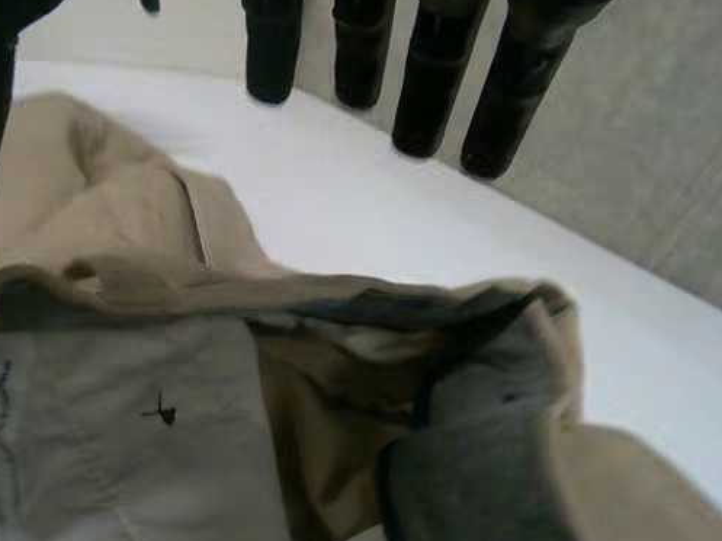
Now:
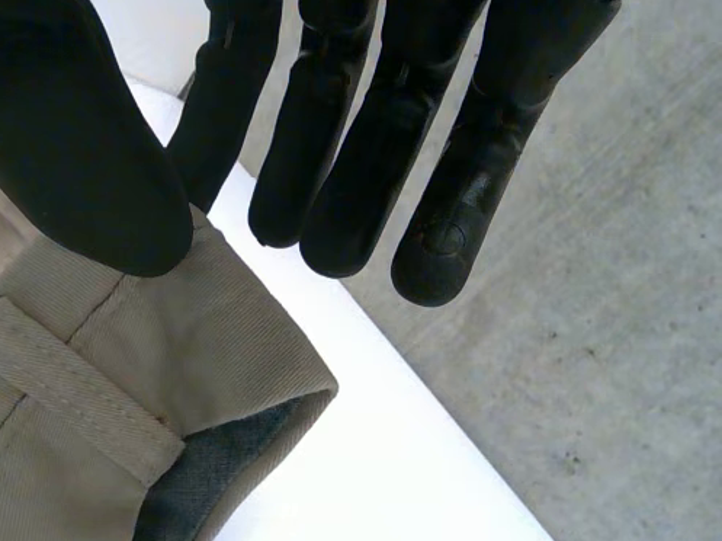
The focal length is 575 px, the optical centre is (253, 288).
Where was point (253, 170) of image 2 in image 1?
[387, 127]
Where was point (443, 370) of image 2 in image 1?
[718, 272]
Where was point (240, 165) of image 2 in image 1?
[371, 126]
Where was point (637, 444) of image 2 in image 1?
out of view
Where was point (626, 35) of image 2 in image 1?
out of view
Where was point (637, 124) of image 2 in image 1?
out of view
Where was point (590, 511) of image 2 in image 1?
out of view
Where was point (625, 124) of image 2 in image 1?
out of view
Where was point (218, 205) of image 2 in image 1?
[373, 166]
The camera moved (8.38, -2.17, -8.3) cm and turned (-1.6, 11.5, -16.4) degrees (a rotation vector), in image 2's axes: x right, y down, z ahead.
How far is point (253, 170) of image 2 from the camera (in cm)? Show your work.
Same point in image 1: (387, 127)
Lens distortion: small
Corrected for the turn = (387, 127) rotated by (1.6, -11.5, 16.4) degrees = (312, 143)
Parallax in x = 312 - 253 = 59 px
Pixels from centre = 312 - 253 = 59 px
Depth = (focal length * move right - pixels from centre * move ahead) / parallax = (575 * 8.38 - 59 * (-8.3)) / 59 = (4818.5 - (-489.7)) / 59 = 5308.2 / 59 = 90.0 cm
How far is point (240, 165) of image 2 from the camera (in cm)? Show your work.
Same point in image 1: (371, 126)
Lens distortion: small
Corrected for the turn = (371, 126) rotated by (1.6, -11.5, 16.4) degrees = (298, 137)
Parallax in x = 298 - 240 = 58 px
Pixels from centre = 298 - 253 = 45 px
Depth = (focal length * move right - pixels from centre * move ahead) / parallax = (575 * 8.38 - 45 * (-8.3)) / 58 = (4818.5 - (-373.5)) / 58 = 5192 / 58 = 89.5 cm
